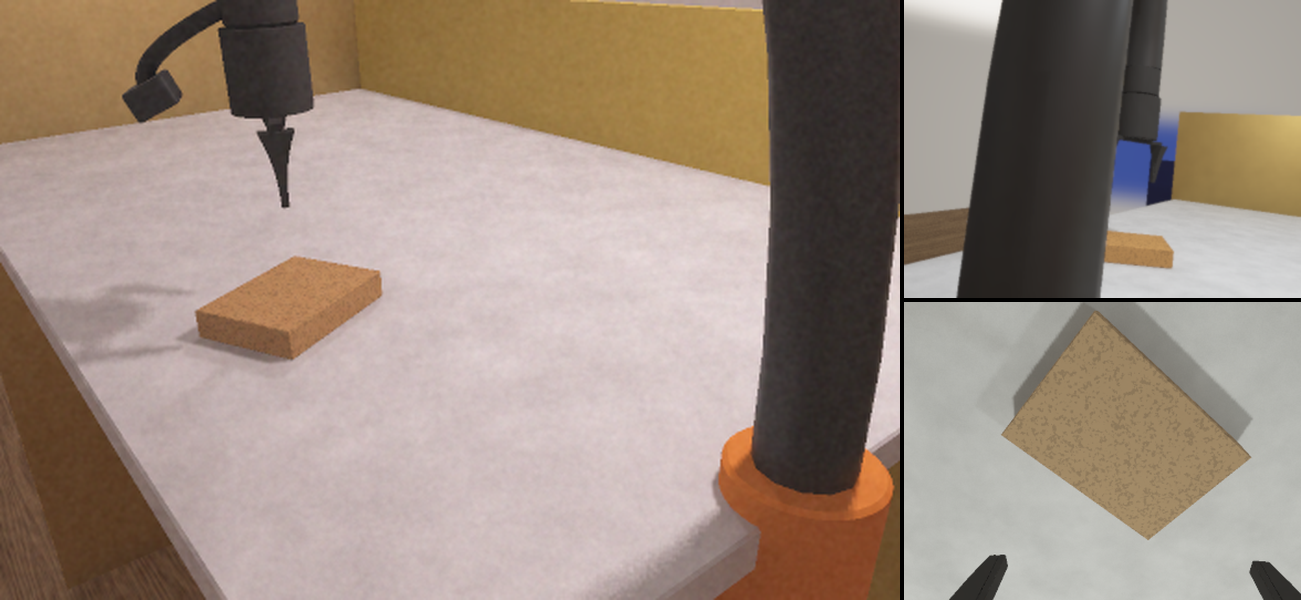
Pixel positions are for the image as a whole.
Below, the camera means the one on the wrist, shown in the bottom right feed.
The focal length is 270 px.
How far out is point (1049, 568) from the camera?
26.8cm

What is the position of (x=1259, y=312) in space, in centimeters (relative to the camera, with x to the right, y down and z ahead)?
(9.6, -8.4, 15.6)

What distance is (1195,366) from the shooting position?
0.174m

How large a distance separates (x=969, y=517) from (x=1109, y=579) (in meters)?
0.142

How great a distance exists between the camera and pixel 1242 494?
0.706 feet

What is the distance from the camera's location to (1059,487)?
225 mm

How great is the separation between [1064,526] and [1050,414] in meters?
0.115

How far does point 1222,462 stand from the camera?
17.6 cm

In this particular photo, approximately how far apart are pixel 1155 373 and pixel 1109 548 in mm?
167

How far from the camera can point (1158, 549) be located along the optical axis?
248mm

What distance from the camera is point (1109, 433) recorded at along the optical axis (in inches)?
6.78

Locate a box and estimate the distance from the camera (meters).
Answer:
(1123, 432), 0.171 meters

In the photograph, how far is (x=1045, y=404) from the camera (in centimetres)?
16.7

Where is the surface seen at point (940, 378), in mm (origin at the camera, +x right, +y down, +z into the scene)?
(-112, -50, 191)
